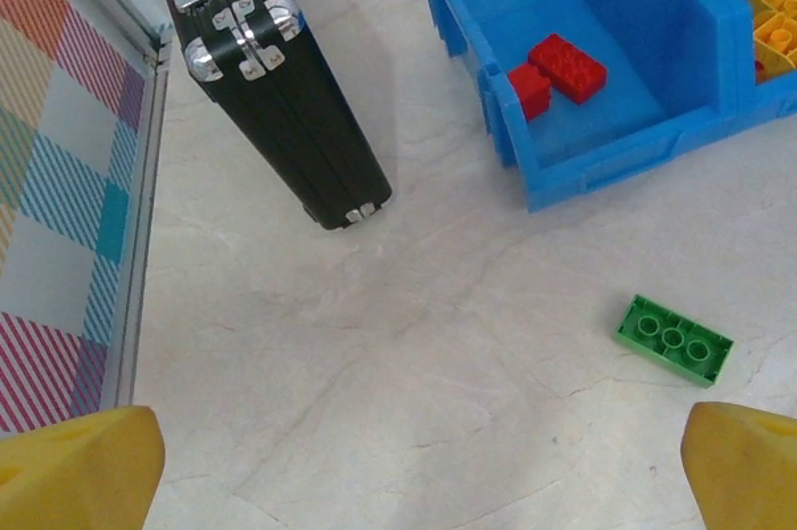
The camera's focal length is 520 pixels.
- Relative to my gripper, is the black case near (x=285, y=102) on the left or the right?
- Left, I think.
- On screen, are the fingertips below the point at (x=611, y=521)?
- No.
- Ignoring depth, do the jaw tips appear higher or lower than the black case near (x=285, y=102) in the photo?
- In the photo, the jaw tips appear lower than the black case near (x=285, y=102).
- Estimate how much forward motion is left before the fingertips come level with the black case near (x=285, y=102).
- Around 9.1 inches to go.
